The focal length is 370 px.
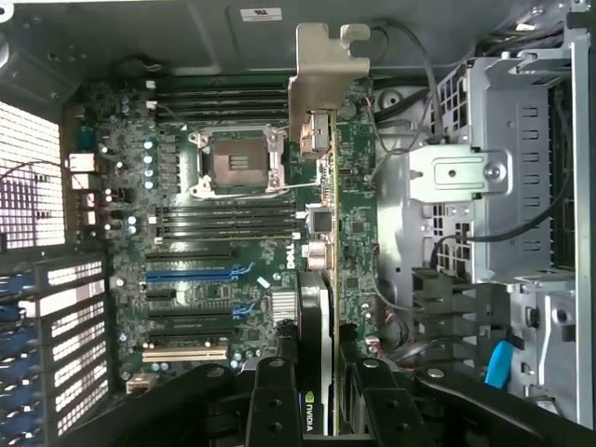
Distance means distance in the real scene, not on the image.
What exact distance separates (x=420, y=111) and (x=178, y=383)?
389 mm

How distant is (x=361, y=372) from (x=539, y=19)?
0.321 metres

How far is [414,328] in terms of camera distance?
0.346 metres

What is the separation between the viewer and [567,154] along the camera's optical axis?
298 millimetres

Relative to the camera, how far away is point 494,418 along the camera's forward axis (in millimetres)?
83

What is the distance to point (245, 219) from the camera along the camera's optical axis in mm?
382

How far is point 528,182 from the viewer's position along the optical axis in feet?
1.019

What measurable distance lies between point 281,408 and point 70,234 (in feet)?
1.138

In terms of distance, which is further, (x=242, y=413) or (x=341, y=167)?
(x=341, y=167)

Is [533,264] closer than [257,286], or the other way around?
[533,264]

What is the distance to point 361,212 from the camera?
0.388 meters

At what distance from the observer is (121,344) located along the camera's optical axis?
1.265 ft

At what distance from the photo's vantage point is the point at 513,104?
0.308 metres

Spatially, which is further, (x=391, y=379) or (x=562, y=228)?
(x=562, y=228)

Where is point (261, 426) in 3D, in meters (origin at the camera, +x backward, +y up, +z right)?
(-0.074, -0.040, -0.007)

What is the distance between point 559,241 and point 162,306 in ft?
1.244

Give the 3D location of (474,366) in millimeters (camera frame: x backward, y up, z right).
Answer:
(-310, -118, 151)

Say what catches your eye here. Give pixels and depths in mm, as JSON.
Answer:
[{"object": "graphics card", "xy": [316, 321], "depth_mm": 135}]
